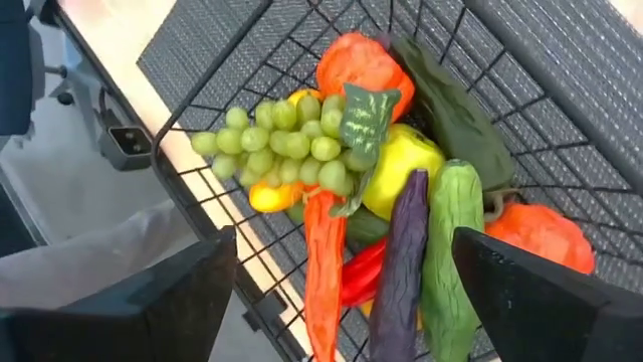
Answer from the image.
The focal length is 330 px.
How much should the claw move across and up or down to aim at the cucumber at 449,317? 0.073 meters right and 0.096 meters down.
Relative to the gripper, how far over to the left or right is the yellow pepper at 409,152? Maybe 0.053 meters right.
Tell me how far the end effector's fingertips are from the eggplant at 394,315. 0.133 meters in a straight line.
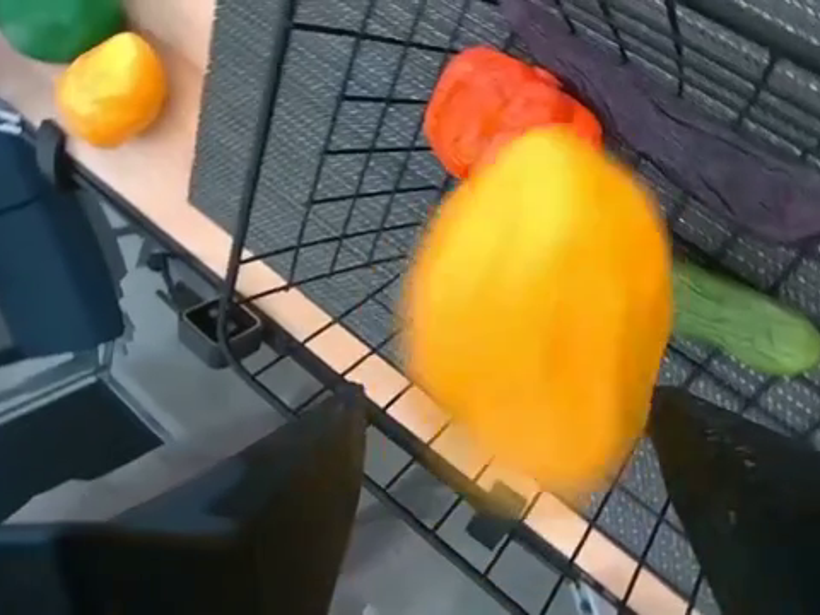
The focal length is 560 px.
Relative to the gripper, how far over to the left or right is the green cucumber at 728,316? Maybe 0.103 meters right.
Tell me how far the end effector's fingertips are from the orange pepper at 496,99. 0.146 meters in a straight line.
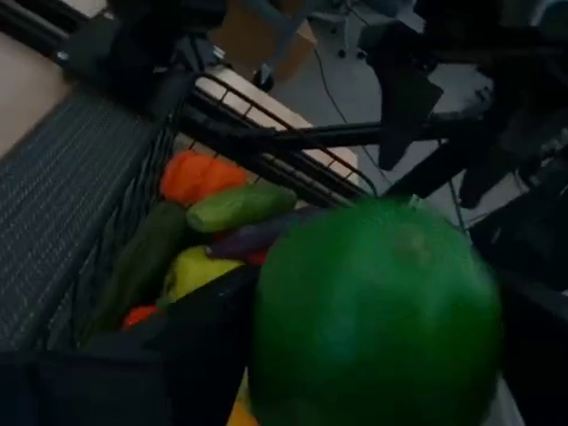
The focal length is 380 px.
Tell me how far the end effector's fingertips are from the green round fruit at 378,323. 0.035 meters in a straight line.
